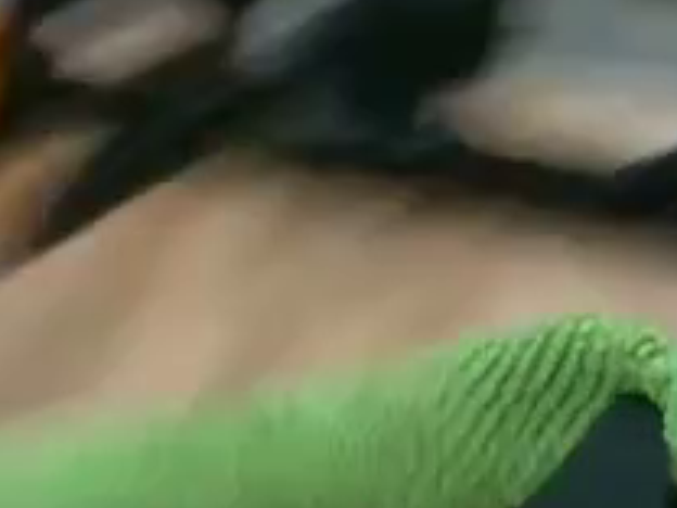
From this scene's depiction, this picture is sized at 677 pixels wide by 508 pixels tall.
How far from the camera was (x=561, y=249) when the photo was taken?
1.948 feet

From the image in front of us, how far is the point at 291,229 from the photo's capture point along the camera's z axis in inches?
23.37

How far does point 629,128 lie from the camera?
0.677 m

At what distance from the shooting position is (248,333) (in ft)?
1.730

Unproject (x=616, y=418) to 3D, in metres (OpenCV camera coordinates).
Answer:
(0.026, 0.015, 0.096)

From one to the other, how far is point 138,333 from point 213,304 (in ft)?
0.128

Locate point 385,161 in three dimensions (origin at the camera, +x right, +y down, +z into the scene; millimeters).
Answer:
(31, -56, 646)

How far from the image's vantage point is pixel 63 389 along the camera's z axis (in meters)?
0.494

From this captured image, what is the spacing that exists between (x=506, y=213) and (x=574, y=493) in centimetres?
54.4

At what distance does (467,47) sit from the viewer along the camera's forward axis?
579 mm

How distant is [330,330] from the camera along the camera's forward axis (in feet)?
1.746

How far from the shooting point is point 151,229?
586 millimetres

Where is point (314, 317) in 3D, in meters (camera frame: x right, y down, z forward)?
(-0.009, 0.032, 0.538)

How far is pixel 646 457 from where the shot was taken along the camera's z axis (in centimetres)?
8.6

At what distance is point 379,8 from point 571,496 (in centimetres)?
51.6
